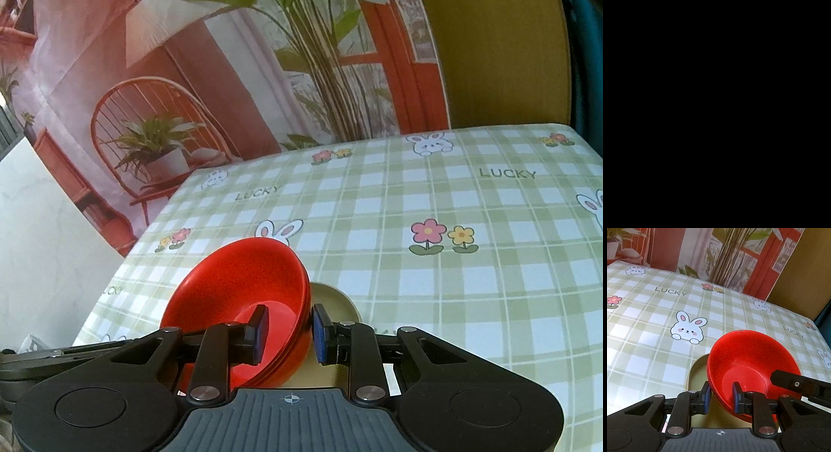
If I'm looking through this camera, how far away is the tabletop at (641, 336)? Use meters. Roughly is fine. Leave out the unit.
0.24
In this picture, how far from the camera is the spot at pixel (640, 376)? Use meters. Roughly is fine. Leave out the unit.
0.19
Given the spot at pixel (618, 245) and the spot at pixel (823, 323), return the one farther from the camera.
spot at pixel (823, 323)
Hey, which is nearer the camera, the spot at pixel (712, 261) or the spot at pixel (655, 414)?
spot at pixel (655, 414)
